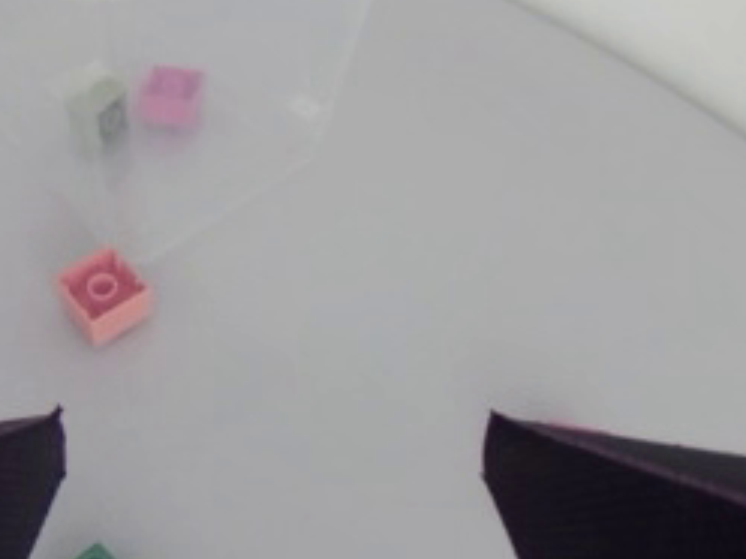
Give me the width of the pink brick near (100, 287), please. Use centimetres.
around 3.4 cm
Can you tell how far the pink brick near (100, 287) is from the camera (centimetres)?
around 29.7 cm
